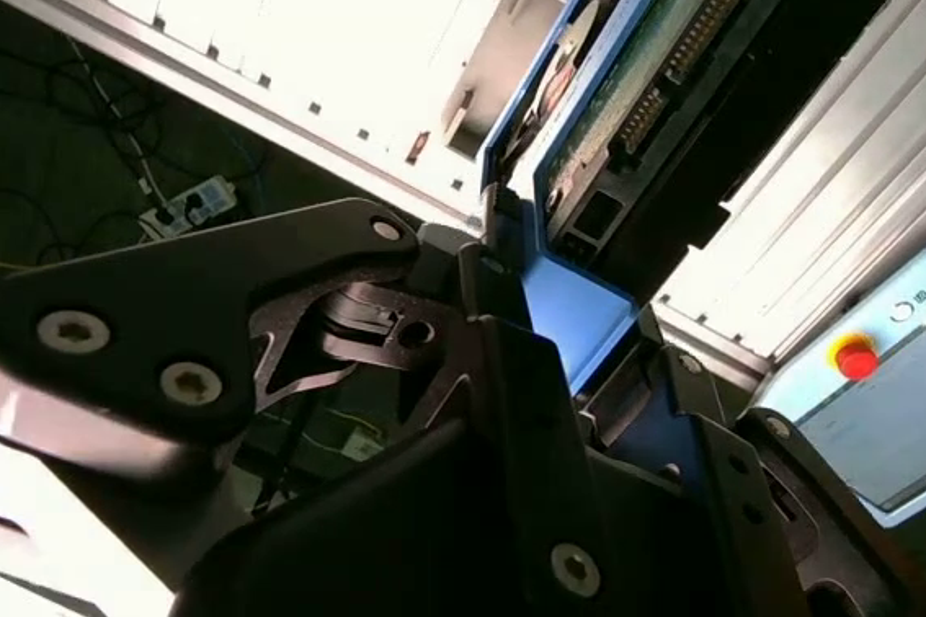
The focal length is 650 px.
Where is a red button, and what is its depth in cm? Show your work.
Pixel: (856, 359)
Edges: (839, 370), (874, 353)
Size in pixels = √((874 - 839)² + (370 - 353)²) = 39 px
Physical size ≈ 2.9 cm
Distance = focal length · physical size / size in pixels = 650 · 2.9 / 39 = 48.3 cm
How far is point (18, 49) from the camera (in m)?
1.252
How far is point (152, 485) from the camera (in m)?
0.066
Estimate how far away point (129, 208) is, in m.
1.406
